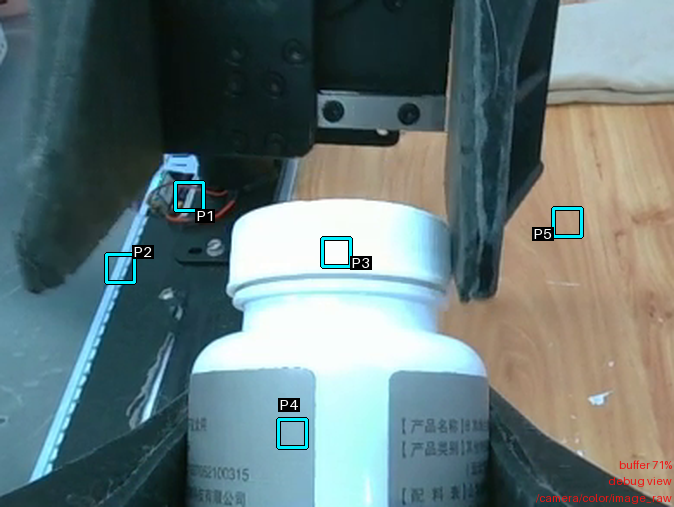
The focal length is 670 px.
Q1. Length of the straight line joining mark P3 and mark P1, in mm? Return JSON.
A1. {"estimate_mm": 491}

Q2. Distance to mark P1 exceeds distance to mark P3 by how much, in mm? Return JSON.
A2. {"estimate_mm": 473}

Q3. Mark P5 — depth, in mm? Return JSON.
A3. {"estimate_mm": 505}

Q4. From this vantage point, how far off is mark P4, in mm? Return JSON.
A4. {"estimate_mm": 89}

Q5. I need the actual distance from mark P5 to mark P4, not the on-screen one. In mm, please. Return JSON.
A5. {"estimate_mm": 456}

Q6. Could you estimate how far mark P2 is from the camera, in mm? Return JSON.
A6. {"estimate_mm": 530}

